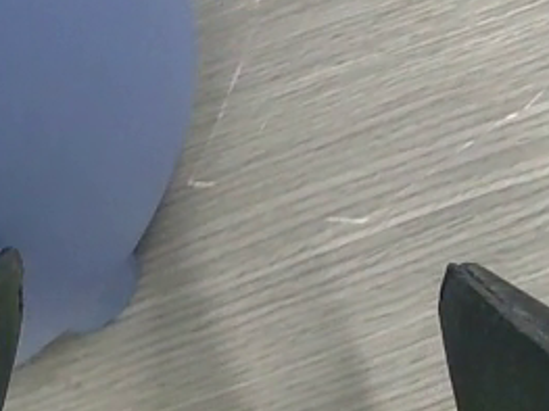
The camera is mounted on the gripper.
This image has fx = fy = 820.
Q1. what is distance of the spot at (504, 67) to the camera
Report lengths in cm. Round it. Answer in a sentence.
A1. The camera is separated from the spot at (504, 67) by 26 cm.

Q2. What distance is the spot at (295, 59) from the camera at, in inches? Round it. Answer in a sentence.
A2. The z-distance from the camera to the spot at (295, 59) is 11 in.

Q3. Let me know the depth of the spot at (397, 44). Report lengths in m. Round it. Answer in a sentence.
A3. The distance between the lens and the spot at (397, 44) is 0.27 m.

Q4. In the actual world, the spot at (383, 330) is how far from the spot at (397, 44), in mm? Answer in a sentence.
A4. The 3D distance between the spot at (383, 330) and the spot at (397, 44) comes to 93 mm.

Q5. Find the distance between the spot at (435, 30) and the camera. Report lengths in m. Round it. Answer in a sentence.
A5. From the lens, the spot at (435, 30) is about 0.27 m away.

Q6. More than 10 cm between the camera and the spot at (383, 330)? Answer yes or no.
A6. yes

